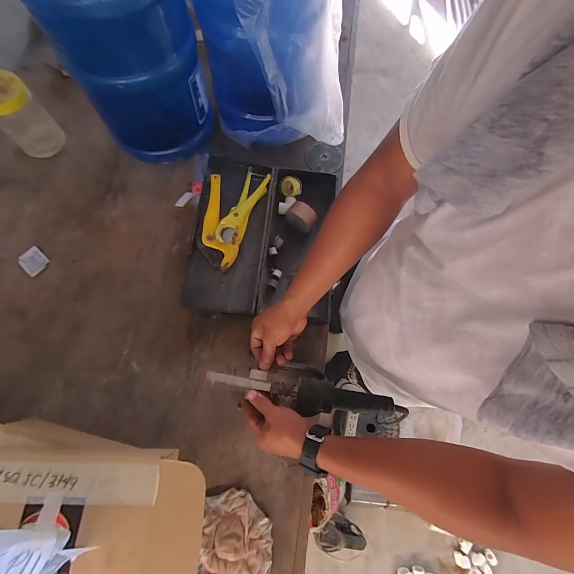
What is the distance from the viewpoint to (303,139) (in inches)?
30.90

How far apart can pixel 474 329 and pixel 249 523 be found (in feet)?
1.702

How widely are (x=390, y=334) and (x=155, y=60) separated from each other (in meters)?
0.638

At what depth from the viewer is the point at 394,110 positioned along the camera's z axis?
1759mm

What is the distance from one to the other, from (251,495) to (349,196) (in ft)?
1.813

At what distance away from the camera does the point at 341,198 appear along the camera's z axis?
1.421 feet

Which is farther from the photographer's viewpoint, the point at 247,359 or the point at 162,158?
the point at 162,158

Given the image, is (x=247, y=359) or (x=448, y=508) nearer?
(x=448, y=508)

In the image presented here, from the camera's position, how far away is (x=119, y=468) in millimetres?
414

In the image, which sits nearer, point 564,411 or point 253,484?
point 564,411

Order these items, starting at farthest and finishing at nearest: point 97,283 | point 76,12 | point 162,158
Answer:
point 162,158, point 97,283, point 76,12

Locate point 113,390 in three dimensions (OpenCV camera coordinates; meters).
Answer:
(-0.348, 0.208, 0.584)

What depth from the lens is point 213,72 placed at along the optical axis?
662 millimetres

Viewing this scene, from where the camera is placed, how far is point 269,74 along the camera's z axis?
1.880 feet

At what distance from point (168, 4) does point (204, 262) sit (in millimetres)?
445

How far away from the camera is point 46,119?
2.361 ft

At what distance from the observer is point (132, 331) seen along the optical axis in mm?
620

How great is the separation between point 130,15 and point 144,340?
562 millimetres

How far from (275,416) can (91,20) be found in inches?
26.26

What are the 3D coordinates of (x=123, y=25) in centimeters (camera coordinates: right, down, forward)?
(-25.8, -41.2, 46.0)

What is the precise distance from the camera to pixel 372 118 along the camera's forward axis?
176.7 centimetres

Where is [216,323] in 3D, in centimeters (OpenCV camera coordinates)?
(-15.4, 8.1, 63.9)

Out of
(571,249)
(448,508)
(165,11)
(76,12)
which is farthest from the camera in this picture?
(165,11)
